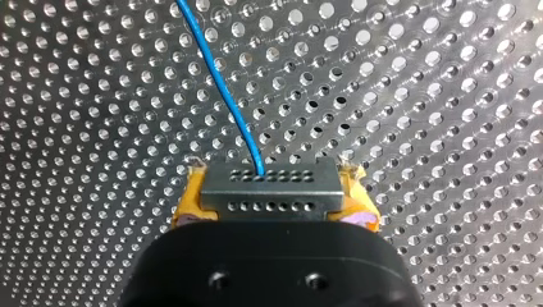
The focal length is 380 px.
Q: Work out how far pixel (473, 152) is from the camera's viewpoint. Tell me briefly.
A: Estimated at 26.3 centimetres.
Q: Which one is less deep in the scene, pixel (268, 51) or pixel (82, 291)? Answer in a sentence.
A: It looks like pixel (268, 51) is nearer.
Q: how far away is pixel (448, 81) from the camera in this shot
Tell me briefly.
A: 24.6 centimetres, roughly.
